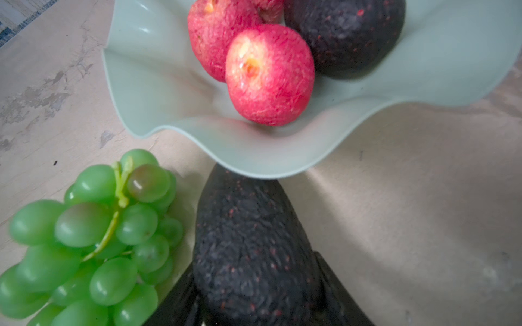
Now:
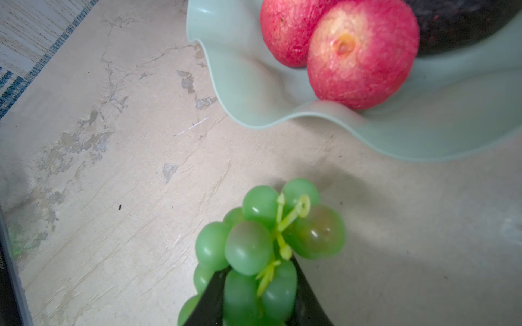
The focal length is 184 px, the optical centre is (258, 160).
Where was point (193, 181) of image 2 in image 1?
[122, 151]
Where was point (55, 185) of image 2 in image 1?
[7, 134]
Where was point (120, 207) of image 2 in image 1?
[55, 163]
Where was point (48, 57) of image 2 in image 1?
[38, 13]
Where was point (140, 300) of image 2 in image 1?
hidden
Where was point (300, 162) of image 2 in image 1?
hidden
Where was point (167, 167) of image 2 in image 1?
[105, 134]
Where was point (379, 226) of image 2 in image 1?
hidden
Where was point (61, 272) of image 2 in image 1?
out of view
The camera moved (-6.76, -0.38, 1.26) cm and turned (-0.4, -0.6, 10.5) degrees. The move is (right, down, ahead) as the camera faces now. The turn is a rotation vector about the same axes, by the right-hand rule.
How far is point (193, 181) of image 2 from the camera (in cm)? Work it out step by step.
Same point in image 1: (122, 151)
Lens distortion: small
Corrected for the turn = (122, 151) rotated by (0.4, 0.6, -10.5) degrees = (125, 174)
Shift in x = 125 - 193 = -68 px
Pixels from centre = 125 - 258 = -133 px
Depth = (focal length * move right - pixels from centre * move ahead) / shift = (184 * (-6.76) - (-133) * 1.26) / (-68) = (-1243.84 - (-167.58)) / (-68) = -1076.26 / (-68) = 15.8 cm
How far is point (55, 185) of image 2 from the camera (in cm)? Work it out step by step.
Same point in image 1: (7, 134)
Lens distortion: small
Corrected for the turn = (7, 134) rotated by (0.4, 0.6, -10.5) degrees = (12, 178)
Shift in x = 12 - 55 = -43 px
Pixels from centre = 12 - 258 = -246 px
Depth = (focal length * move right - pixels from centre * move ahead) / shift = (184 * (-6.76) - (-246) * 1.26) / (-43) = (-1243.84 - (-309.96)) / (-43) = -933.88 / (-43) = 21.7 cm
